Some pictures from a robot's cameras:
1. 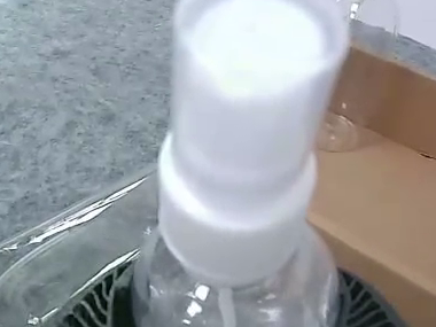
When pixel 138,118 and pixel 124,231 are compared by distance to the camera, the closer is pixel 124,231.
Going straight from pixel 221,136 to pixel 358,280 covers 6.3 centimetres.
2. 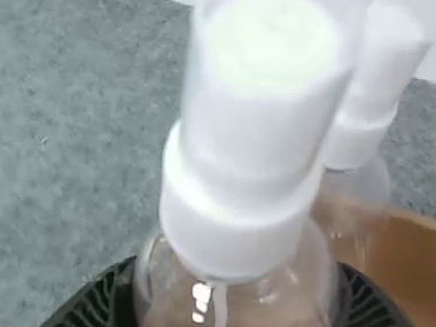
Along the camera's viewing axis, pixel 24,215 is 26.5 centimetres out.
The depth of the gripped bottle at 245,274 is 8.9 centimetres.
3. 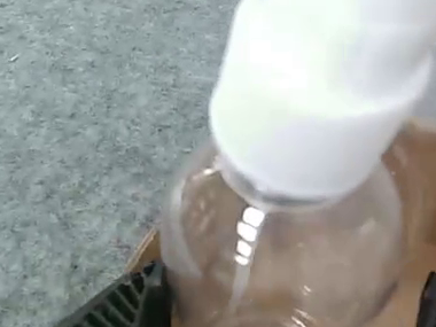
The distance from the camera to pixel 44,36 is 25.8 centimetres.
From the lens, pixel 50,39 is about 25.6 centimetres away.
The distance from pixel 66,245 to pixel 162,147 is 5.5 centimetres.
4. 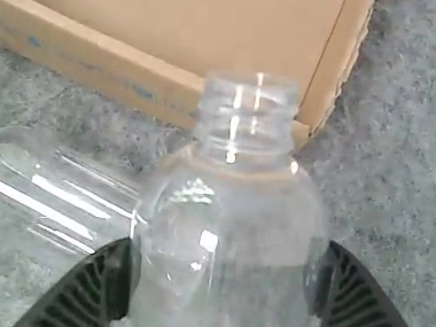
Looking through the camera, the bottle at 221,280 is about 12.5 centimetres away.
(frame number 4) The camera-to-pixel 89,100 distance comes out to 24.2 centimetres.
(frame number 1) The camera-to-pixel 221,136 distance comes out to 6.8 centimetres.
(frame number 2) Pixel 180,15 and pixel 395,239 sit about 24.5 centimetres from each other.
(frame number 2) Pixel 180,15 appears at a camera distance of 37.9 centimetres.
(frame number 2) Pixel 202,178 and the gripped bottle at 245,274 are 2.4 centimetres apart.
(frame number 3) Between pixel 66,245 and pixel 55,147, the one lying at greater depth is pixel 55,147.
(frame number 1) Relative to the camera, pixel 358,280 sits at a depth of 11.4 centimetres.
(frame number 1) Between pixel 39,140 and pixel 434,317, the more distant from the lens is pixel 39,140.
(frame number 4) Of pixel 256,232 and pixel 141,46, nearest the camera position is pixel 256,232.
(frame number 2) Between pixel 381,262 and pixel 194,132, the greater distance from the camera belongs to pixel 381,262.
